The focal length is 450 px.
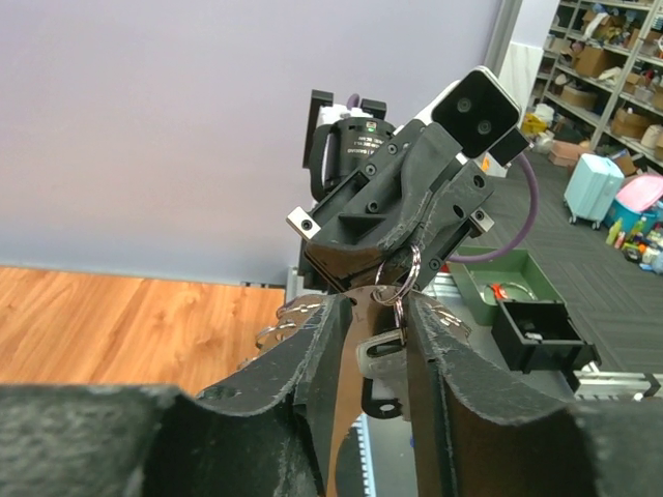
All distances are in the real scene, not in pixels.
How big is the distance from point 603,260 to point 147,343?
3.176 metres

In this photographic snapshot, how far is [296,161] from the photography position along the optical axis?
2.709 ft

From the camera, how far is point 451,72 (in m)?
0.750

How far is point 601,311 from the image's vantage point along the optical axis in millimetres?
2447

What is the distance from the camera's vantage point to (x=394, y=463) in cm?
59.7

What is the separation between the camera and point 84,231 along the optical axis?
88.6cm

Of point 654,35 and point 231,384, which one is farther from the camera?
point 654,35

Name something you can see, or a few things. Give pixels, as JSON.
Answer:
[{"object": "keyring", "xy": [398, 281]}]

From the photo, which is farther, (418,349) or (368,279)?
(368,279)

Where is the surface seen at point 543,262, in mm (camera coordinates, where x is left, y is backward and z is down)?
(-1413, -2856, 93)

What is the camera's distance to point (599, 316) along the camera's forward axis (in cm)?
240.3

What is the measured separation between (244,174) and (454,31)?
436mm

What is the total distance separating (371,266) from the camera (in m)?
0.173

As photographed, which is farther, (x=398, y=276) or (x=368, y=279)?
(x=368, y=279)

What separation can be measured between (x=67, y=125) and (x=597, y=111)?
5766 millimetres

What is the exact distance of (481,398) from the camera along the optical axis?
2.72 inches

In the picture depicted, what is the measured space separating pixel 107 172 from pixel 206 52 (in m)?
0.282

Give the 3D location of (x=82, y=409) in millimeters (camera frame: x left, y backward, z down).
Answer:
(18, -34, 12)
